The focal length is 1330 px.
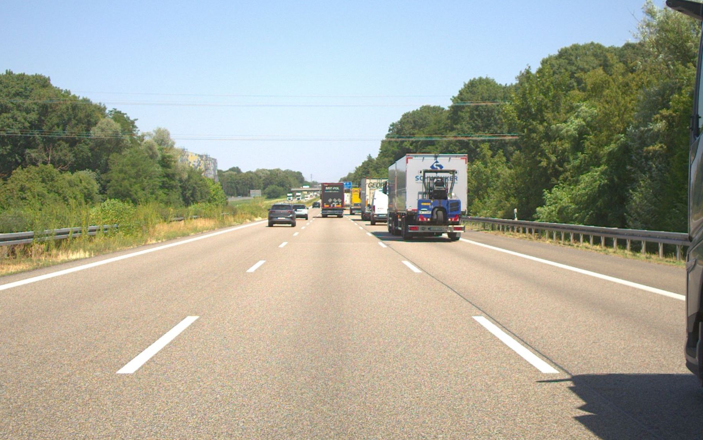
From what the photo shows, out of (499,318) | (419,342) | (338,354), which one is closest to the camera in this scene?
(338,354)

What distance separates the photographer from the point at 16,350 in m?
13.8

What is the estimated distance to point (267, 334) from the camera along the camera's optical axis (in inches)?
611

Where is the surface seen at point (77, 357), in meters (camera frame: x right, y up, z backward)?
(-2.70, -1.35, -13.10)

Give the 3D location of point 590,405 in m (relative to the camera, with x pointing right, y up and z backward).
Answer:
(1.84, -1.42, -10.24)

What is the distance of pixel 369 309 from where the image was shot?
1926 cm

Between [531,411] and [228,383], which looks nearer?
[531,411]

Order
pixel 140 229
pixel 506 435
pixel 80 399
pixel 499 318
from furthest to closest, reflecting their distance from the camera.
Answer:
pixel 140 229 → pixel 499 318 → pixel 80 399 → pixel 506 435

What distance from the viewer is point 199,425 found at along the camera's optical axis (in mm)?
9258

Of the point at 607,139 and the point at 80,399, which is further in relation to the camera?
the point at 607,139

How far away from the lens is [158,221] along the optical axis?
56.6 meters

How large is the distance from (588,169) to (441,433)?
55.9 meters

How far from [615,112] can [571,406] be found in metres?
48.4

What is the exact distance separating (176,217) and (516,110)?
70.9ft

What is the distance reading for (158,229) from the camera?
162 feet

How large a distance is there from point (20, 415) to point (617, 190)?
46.9 metres

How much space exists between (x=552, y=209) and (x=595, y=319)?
174ft

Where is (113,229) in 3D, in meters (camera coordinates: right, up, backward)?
(-7.97, -0.32, -44.52)

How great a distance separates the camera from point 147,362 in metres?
12.7

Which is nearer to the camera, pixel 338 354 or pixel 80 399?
pixel 80 399

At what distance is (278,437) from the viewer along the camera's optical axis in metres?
8.83

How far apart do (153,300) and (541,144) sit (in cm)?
5661

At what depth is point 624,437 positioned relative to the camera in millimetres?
8822
